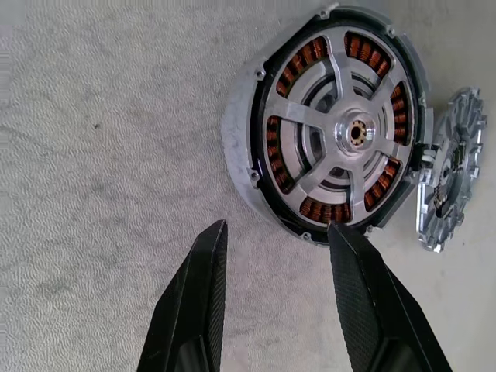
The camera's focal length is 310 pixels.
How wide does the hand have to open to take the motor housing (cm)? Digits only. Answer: 10
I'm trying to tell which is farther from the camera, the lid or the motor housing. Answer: lid
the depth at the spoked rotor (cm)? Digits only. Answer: 12
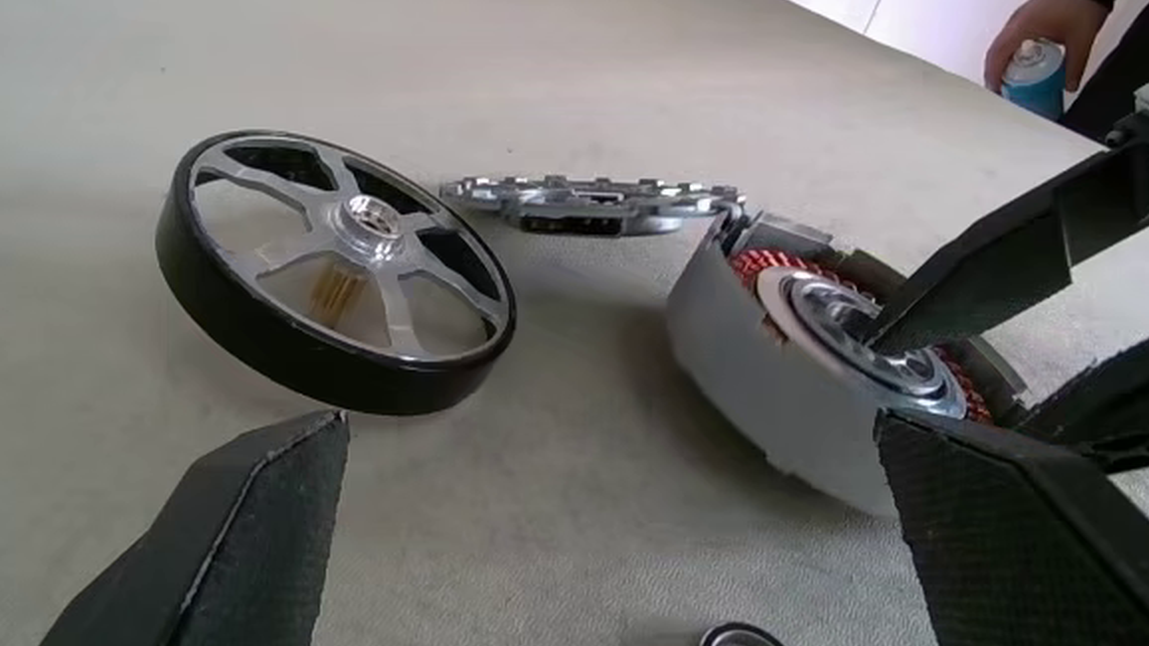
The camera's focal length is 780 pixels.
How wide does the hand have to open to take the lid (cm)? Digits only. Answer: 2
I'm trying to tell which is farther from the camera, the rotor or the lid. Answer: lid
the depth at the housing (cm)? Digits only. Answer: 18
